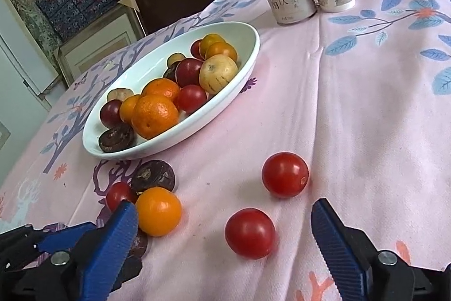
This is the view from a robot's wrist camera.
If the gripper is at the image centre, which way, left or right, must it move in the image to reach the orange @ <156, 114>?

left

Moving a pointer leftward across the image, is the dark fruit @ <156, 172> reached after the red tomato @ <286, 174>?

yes

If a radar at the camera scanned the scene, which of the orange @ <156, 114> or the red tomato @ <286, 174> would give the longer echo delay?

the orange

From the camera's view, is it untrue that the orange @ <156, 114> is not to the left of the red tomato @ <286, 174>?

yes

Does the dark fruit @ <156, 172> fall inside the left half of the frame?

yes

